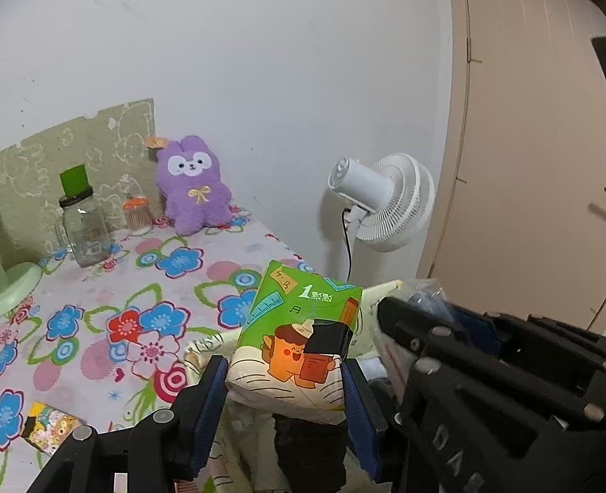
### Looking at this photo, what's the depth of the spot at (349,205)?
Close to 74.5 centimetres.

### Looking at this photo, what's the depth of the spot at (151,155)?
Close to 54.0 centimetres.

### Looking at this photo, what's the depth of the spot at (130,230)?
Close to 51.9 centimetres.

